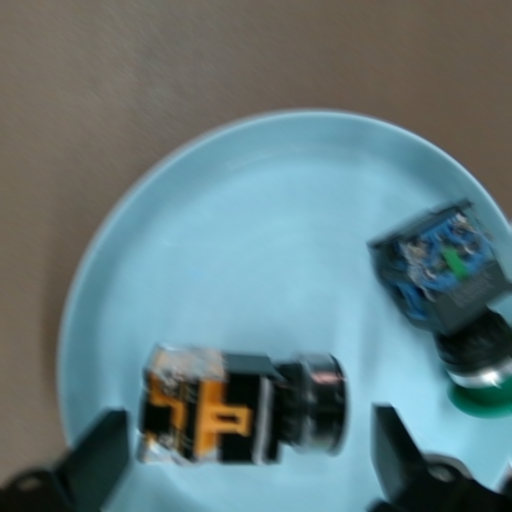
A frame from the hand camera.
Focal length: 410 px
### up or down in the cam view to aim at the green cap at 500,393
up

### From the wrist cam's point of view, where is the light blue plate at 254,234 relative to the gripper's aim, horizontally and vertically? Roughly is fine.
0 cm to the right, 7 cm up

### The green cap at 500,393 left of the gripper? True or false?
false

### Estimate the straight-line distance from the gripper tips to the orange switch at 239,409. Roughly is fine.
4 cm

